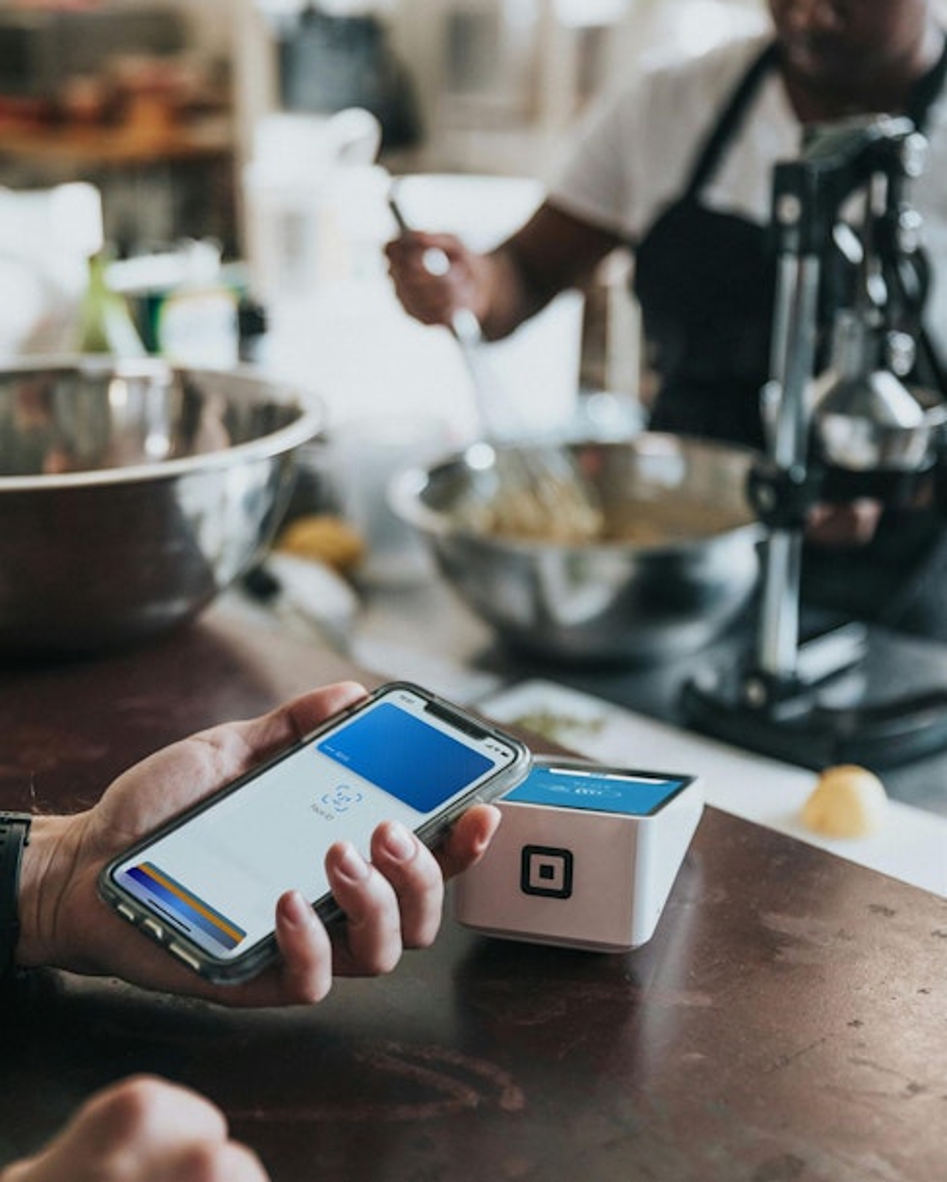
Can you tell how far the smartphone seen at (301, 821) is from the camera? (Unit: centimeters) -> Depth: 77.2cm.
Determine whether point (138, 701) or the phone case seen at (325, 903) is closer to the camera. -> I'd say the phone case seen at (325, 903).
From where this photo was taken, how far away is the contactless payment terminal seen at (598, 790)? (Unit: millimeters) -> Roughly 801mm from the viewpoint.
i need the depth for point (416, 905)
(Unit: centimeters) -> Roughly 73.9cm from the viewpoint.
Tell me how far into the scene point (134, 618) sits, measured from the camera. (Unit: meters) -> 1.029m, roughly.
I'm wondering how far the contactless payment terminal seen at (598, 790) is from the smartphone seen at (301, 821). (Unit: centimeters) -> They're about 11.2cm apart.
